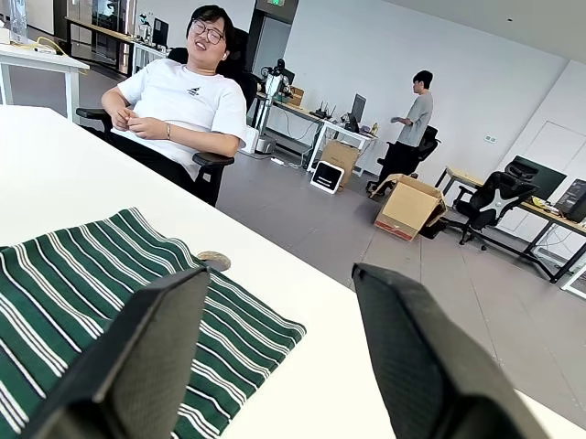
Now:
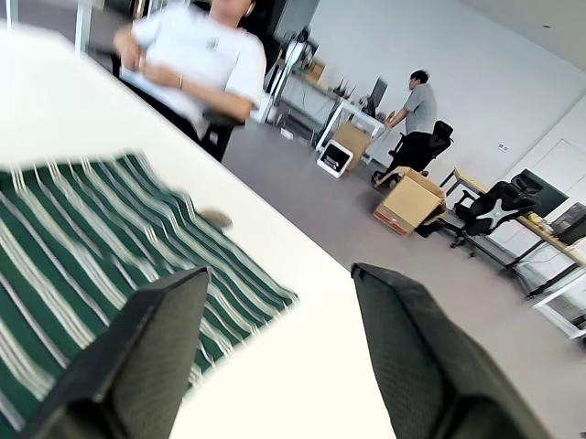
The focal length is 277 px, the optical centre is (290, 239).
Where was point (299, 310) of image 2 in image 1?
[307, 339]
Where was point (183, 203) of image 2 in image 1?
[180, 252]
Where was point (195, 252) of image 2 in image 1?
hidden
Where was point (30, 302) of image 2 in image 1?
[42, 377]
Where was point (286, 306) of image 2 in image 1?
[294, 340]
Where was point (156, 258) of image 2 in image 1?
hidden
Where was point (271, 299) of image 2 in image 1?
[278, 334]
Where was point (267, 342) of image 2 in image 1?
[279, 380]
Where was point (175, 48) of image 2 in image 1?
[159, 103]
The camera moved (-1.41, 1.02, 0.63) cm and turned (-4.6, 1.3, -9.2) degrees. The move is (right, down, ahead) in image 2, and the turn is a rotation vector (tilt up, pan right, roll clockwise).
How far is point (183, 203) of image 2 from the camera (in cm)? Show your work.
Match in image 1: (180, 252)
Lens distortion: small
Corrected for the turn = (180, 252) rotated by (4.6, -1.3, 9.2) degrees = (174, 211)
Parallax in x = 174 - 183 = -9 px, too small to triangulate
Depth by eye ≈ 36.9 cm
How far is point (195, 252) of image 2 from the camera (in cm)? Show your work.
Match in image 1: hidden, so can't triangulate
Depth by eye ≈ 31.8 cm
